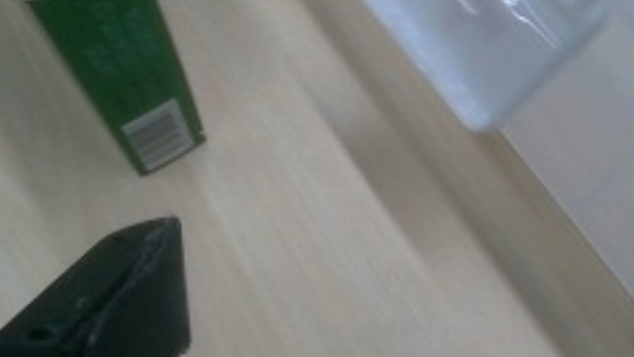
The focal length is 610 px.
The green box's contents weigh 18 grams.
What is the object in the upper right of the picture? It is a pale, translucent item with a shiny, plastic-like surface.
Which one is closer up, point (478, 271) or point (498, 54)? point (498, 54)
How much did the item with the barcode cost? Can't tell from the photo.
So how far away from us is the carton at (93, 29) in this picture (m)? 0.152 m
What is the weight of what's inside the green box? The contents of the green box weigh 18 grams.
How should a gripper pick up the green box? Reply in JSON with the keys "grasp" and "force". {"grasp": "close on two opposite sides of the box", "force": "gentle, so the box isn't crushed"}
